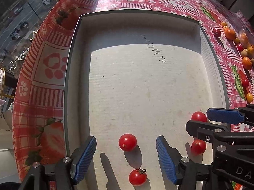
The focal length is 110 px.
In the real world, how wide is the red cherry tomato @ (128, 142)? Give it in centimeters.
2.0 cm
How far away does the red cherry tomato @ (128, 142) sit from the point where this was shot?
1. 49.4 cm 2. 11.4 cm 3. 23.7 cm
2.
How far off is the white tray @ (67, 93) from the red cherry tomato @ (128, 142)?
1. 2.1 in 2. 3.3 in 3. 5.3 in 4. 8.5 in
2.
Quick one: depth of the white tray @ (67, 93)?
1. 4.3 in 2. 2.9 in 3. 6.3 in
1.
